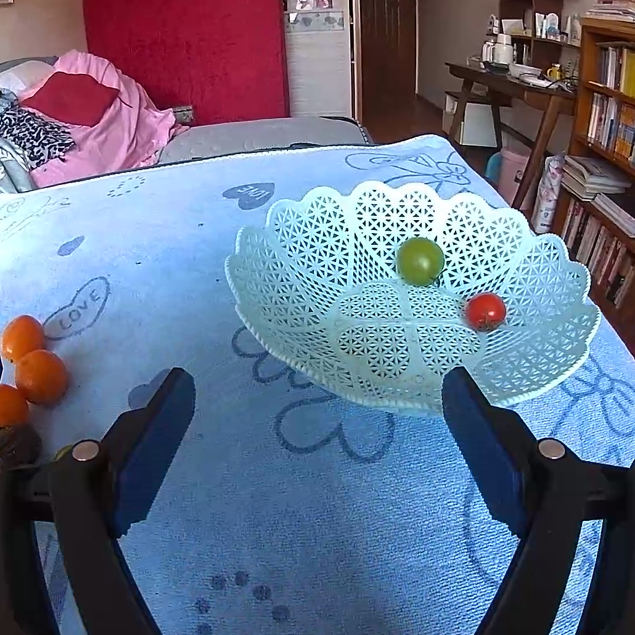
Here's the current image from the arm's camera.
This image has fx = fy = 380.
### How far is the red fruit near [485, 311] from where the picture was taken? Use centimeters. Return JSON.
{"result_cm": 21.7}

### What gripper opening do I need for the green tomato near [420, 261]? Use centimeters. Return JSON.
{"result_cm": 3.5}

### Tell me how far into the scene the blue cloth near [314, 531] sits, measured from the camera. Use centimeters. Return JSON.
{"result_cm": 14.1}

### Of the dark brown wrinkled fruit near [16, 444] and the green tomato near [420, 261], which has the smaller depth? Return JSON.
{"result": "dark brown wrinkled fruit"}

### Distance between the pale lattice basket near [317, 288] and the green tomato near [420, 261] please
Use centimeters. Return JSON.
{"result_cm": 7.4}

